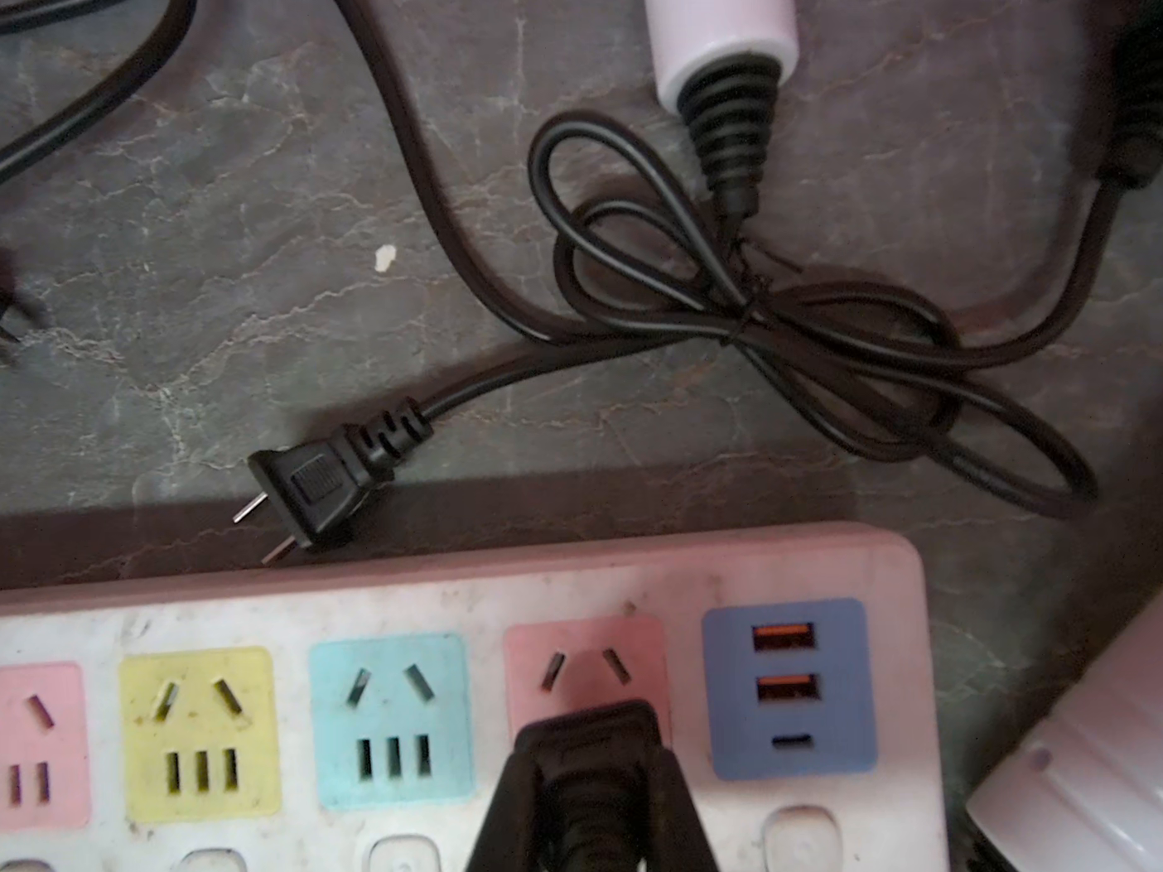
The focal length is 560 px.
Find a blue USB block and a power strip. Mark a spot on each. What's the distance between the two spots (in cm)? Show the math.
Blue USB block: at (784, 686), depth ~ 11.8 cm
Power strip: at (365, 599), depth ~ 12.0 cm
Offset across the image ~ 9.1 cm
Depth offset = 12.0 - 11.8 = 0.2 cm
Straight-line distance = sqrt(offset across the image**2 + depth offset**2) = sqrt(9.1**2 + 0.2**2) = 9.1 cm
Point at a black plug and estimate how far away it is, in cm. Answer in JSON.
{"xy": [589, 802], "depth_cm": 8.0}
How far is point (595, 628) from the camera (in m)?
0.12
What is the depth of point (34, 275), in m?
0.15
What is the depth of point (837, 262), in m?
0.15
